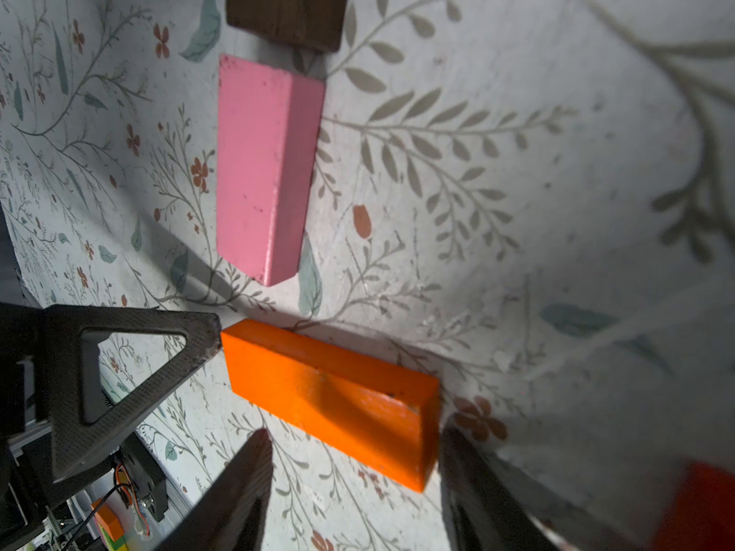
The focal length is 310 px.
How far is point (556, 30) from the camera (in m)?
0.058
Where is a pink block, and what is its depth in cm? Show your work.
Pixel: (270, 102)
Edge pixels: (243, 271), (273, 68)
Size in pixels = sqrt((273 - 243)**2 + (271 - 68)**2) = 205 px
Actual size ~ 5.9 cm
Distance = focal length * actual size / size in pixels = 310 * 5.9 / 205 = 8.9 cm
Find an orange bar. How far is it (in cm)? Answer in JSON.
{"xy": [362, 402], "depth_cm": 9.0}
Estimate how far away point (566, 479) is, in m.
0.078
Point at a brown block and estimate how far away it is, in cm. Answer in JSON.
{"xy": [295, 21], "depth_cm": 7.3}
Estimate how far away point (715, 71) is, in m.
0.048
